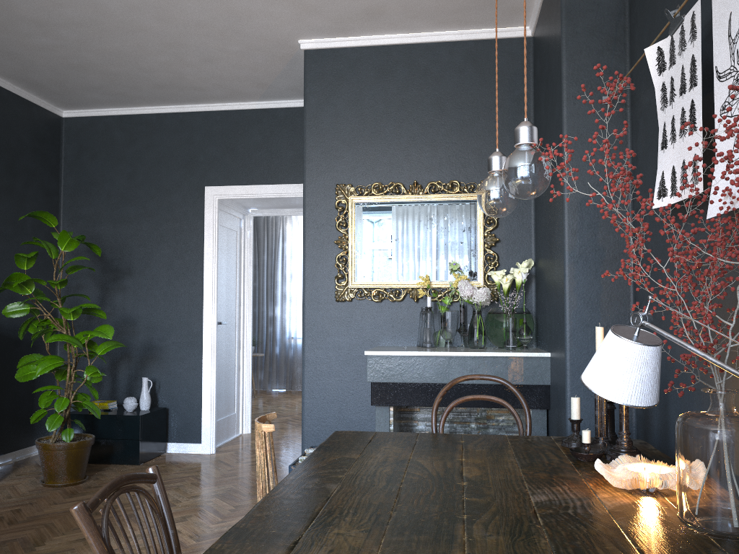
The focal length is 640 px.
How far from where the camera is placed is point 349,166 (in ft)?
13.8

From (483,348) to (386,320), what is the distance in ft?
2.28

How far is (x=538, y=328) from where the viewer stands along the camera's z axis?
388 cm

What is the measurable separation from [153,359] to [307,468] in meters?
4.07

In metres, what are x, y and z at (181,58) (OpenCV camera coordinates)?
(-1.34, -1.63, 4.57)

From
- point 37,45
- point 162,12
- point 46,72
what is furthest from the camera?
point 46,72

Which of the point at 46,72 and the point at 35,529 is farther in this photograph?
the point at 46,72

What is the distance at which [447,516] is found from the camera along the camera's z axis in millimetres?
1400

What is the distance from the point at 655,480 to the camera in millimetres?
1503

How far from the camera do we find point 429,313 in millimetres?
3900

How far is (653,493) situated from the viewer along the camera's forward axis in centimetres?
158

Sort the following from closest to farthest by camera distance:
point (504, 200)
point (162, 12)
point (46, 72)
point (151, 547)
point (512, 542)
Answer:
point (512, 542) < point (504, 200) < point (151, 547) < point (162, 12) < point (46, 72)

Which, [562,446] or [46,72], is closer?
[562,446]

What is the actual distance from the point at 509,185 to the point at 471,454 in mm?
970

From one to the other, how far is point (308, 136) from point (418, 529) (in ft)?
11.0

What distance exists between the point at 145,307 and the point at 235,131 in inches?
67.6

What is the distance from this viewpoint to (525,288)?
4.02m

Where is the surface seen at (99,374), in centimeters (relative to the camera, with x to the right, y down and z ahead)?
(-185, 60, 439)

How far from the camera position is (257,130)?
550 cm

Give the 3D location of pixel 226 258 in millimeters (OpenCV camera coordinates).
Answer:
(-1330, -267, 5973)

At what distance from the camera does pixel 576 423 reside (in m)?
2.16

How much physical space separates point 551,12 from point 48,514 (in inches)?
156
